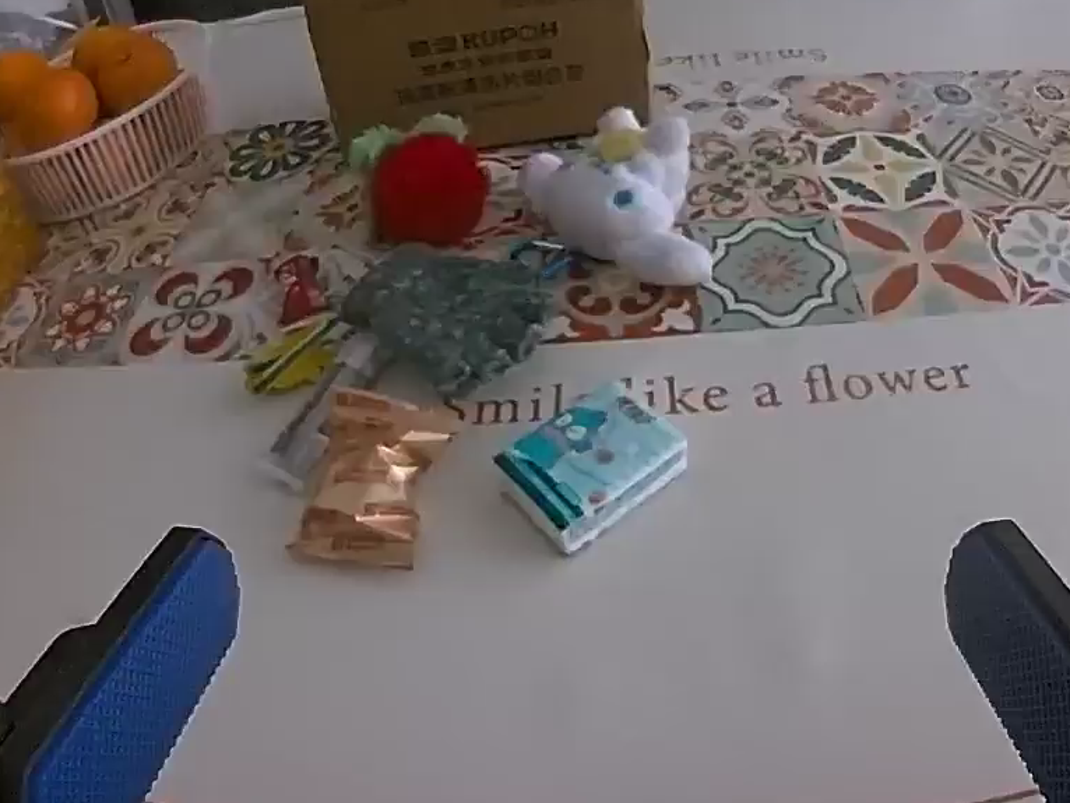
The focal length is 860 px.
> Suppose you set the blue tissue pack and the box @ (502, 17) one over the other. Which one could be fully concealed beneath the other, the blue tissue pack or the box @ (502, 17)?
the blue tissue pack
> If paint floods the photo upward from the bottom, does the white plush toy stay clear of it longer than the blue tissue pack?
yes
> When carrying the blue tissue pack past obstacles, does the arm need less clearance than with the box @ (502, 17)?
yes
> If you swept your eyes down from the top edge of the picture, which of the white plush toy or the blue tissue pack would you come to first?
the white plush toy
